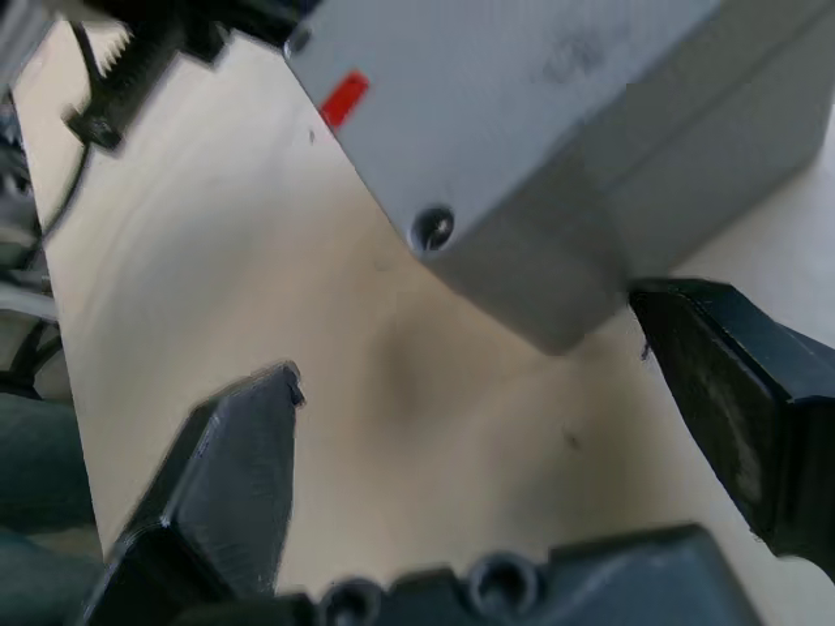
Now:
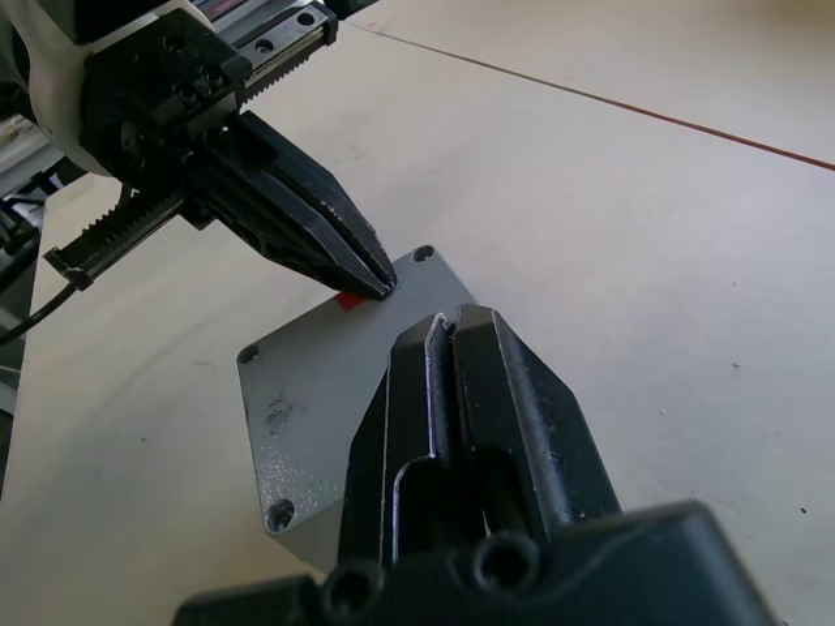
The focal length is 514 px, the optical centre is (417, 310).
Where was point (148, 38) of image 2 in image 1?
out of view
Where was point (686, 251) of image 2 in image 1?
out of view
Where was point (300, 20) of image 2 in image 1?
out of view
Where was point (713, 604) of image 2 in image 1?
on the gripper
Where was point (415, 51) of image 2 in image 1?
out of view
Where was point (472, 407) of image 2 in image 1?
on the gripper
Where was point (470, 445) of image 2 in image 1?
on the gripper
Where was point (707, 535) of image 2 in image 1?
on the gripper
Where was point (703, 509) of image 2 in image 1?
on the gripper
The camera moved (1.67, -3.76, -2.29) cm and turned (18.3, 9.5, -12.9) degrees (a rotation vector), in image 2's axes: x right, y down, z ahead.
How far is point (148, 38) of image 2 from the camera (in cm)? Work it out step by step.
In image 1: out of view, so can't triangulate
Estimated depth ≈ 14.4 cm
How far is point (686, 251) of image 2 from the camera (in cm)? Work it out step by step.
In image 1: out of view, so can't triangulate
Estimated depth ≈ 21.8 cm
